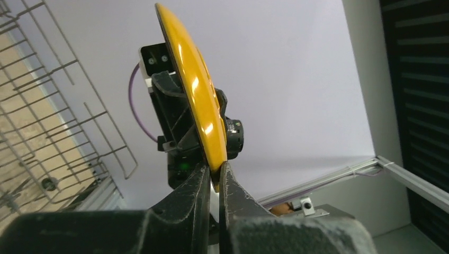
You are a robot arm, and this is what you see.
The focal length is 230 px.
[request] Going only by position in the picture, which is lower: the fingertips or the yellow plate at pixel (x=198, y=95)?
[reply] the fingertips
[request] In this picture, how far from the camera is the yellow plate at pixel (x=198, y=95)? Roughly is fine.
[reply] roughly 14 cm
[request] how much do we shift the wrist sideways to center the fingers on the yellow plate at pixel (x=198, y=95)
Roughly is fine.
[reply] left 1 cm
